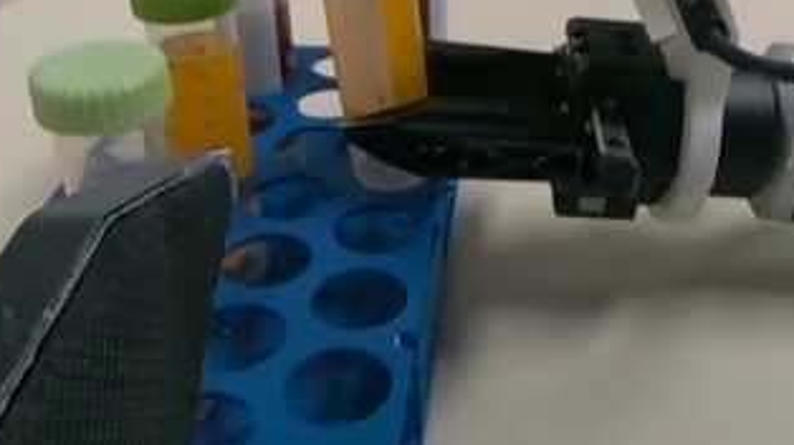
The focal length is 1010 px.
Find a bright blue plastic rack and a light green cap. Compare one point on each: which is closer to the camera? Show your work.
Bright blue plastic rack: at (312, 274), depth ≈ 29.0 cm
Light green cap: at (92, 89), depth ≈ 24.5 cm
Comparison: 24.5 < 29.0
Answer: light green cap
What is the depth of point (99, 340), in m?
0.071
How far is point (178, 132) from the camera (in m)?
0.324
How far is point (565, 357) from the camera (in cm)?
33.6
